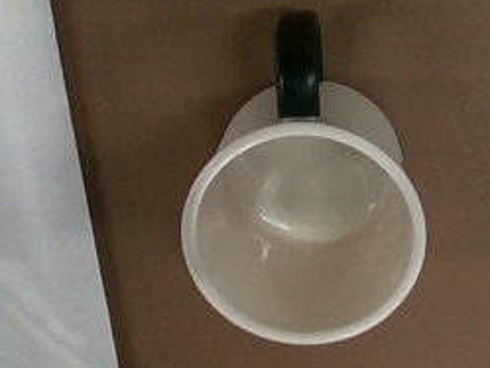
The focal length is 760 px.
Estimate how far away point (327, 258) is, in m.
0.376
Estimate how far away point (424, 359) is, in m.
0.422
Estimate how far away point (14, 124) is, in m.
0.376
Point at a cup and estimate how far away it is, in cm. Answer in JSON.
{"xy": [304, 215], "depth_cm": 38.8}
